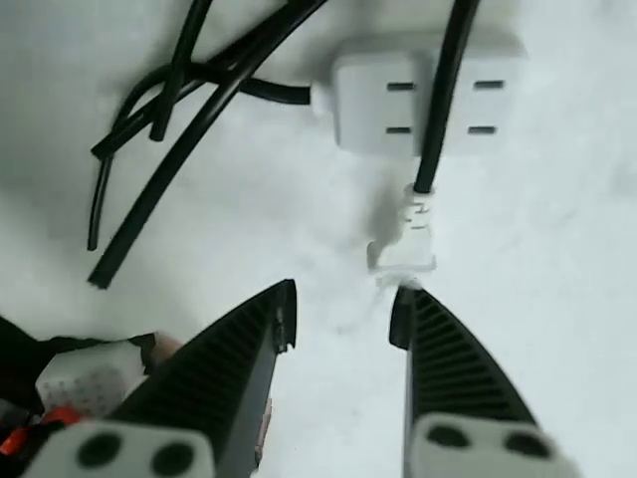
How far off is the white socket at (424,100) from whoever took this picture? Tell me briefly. 11.9 centimetres, roughly.
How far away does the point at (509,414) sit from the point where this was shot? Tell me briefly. 8.1 centimetres from the camera.
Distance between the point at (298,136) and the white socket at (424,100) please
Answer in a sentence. It's about 4.5 centimetres.
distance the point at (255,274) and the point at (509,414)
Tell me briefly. Around 12.1 centimetres, point to point.
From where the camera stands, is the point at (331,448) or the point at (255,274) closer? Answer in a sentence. The point at (255,274) sits closer.
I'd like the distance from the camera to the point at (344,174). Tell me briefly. 15.4 centimetres.
